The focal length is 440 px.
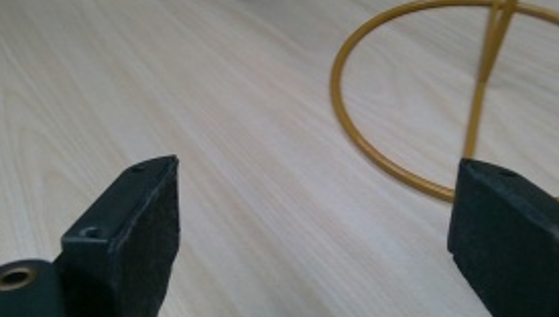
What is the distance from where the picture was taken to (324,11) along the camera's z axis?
0.296 m

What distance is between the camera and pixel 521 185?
3.38 inches

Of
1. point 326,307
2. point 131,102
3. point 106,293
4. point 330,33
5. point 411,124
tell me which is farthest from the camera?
point 330,33

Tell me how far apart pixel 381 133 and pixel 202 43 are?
0.438ft

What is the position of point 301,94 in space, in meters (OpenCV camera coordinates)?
(0.012, -0.036, 0.248)

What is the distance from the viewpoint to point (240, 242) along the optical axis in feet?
0.635

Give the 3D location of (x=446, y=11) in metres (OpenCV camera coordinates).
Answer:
(0.107, -0.095, 0.284)

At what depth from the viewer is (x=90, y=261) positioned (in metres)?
0.065

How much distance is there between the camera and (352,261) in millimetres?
184

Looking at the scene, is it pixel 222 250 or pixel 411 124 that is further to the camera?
pixel 411 124

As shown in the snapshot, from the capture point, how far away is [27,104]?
0.263 metres

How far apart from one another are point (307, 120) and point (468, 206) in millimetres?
145

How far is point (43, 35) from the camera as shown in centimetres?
30.8

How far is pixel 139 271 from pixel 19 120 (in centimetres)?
22.5

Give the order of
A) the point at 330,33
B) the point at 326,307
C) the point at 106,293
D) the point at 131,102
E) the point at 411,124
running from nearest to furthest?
the point at 106,293, the point at 326,307, the point at 411,124, the point at 131,102, the point at 330,33

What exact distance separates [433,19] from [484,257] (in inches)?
8.89

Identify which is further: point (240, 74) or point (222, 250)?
point (240, 74)

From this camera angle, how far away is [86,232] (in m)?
0.067

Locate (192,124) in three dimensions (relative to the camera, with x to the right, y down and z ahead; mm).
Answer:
(-48, -18, 240)

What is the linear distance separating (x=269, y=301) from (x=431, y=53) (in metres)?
0.172

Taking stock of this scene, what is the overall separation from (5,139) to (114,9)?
129 mm

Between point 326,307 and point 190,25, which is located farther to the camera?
point 190,25

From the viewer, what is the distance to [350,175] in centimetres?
21.0
